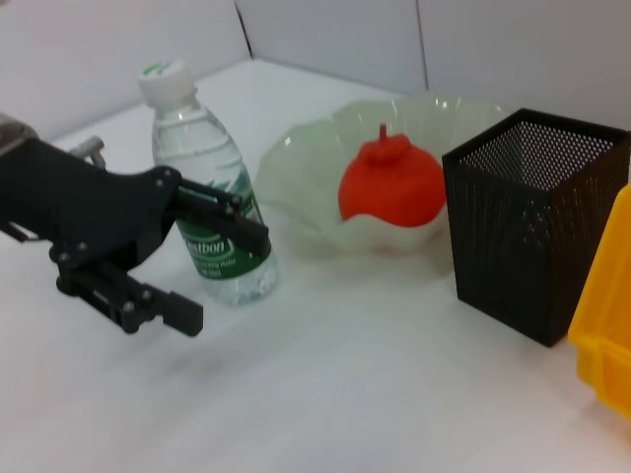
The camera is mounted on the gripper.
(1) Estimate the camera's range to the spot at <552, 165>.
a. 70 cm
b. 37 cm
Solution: b.
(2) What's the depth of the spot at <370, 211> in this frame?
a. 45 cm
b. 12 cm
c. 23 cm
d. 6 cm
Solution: a.
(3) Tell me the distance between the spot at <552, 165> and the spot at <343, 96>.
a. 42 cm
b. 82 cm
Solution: a.
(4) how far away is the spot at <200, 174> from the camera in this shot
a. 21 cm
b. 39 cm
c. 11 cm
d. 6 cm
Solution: b.
